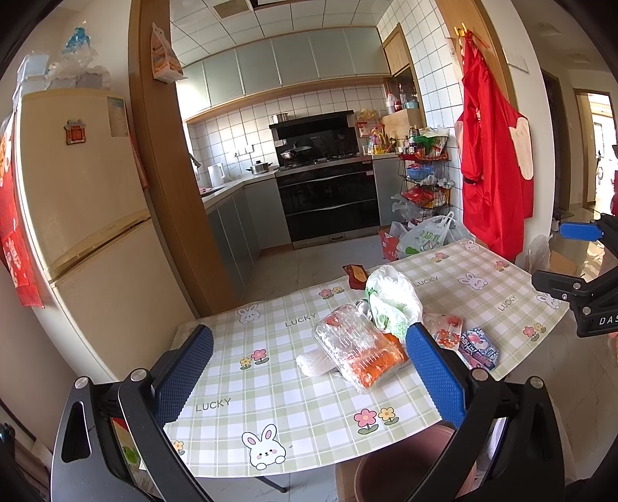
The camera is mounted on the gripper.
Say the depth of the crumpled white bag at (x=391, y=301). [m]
around 0.41 m

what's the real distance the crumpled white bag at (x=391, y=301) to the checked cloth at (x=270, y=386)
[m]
around 0.33 m

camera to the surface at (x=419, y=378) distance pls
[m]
around 0.41 m

